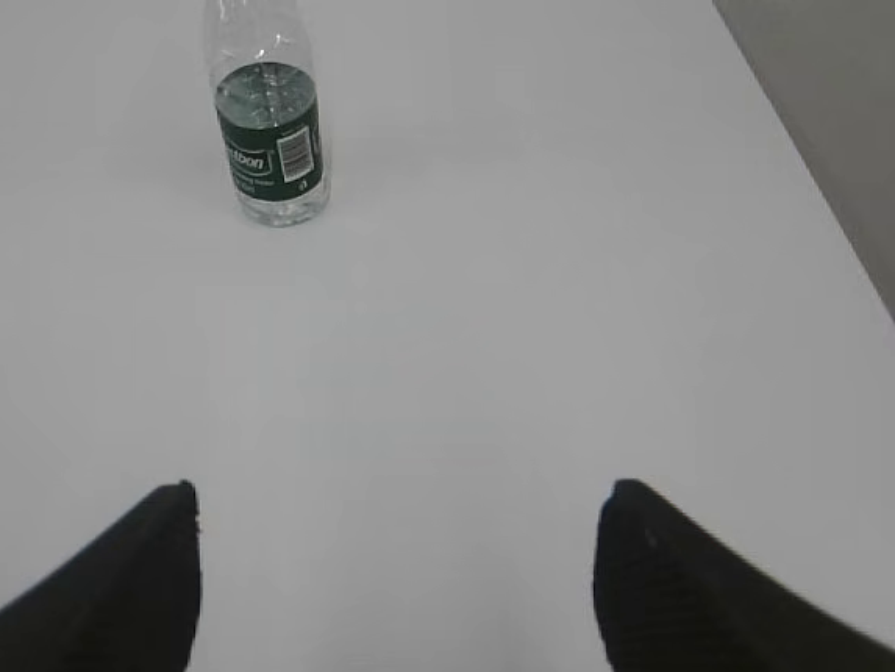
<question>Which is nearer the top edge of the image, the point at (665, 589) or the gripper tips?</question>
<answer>The gripper tips are nearer the top of the image than the point at (665, 589).</answer>
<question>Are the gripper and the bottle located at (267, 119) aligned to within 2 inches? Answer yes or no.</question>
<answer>No</answer>
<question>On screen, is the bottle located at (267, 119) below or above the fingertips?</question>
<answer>In the image, the bottle located at (267, 119) is above the fingertips.</answer>
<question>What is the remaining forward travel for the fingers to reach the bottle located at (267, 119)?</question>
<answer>I'd say 33.6 centimeters.</answer>
